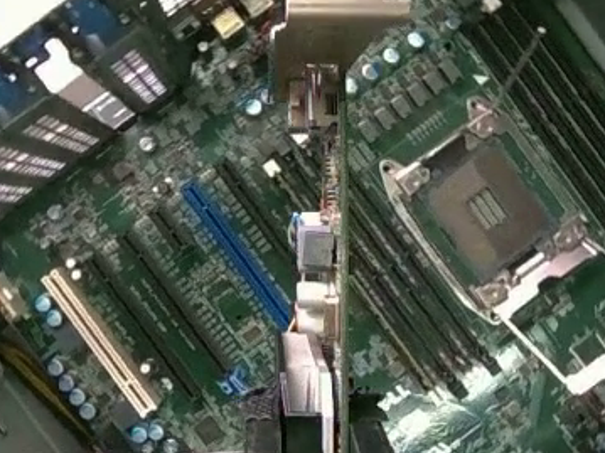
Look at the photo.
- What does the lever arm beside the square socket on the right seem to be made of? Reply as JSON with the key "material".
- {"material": "metal"}
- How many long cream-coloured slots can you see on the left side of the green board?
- Just one.
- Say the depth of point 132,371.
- 32.5cm
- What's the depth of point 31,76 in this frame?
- 22.7cm
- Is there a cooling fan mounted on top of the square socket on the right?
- No, there isn't.
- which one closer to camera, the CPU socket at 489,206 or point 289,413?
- Point 289,413
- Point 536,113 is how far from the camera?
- 34.3cm
